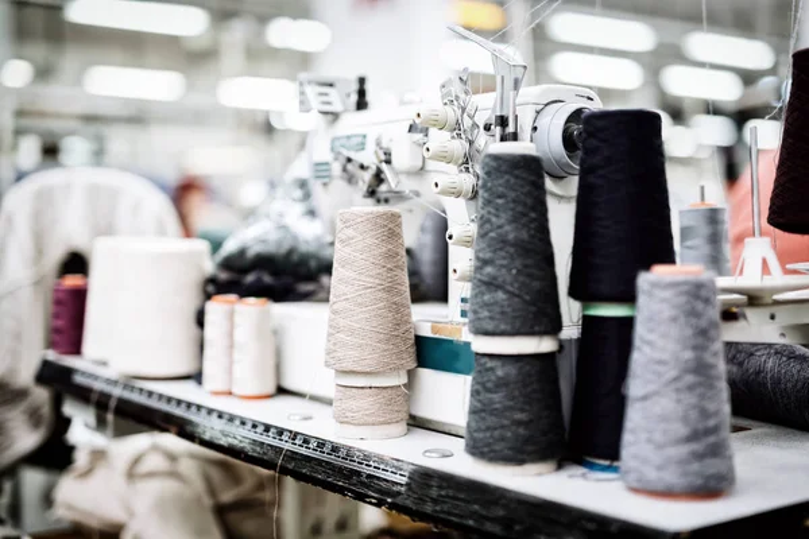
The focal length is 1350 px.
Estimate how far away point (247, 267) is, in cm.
185.1
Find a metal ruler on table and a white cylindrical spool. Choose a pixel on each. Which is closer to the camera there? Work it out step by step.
Metal ruler on table: at (247, 427), depth ~ 153.4 cm
White cylindrical spool: at (147, 305), depth ~ 183.0 cm
Depths: 153.4 < 183.0
Answer: metal ruler on table
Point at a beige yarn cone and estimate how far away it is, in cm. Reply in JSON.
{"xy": [370, 295], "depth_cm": 138.6}
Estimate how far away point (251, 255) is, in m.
1.853
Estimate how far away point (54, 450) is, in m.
2.349
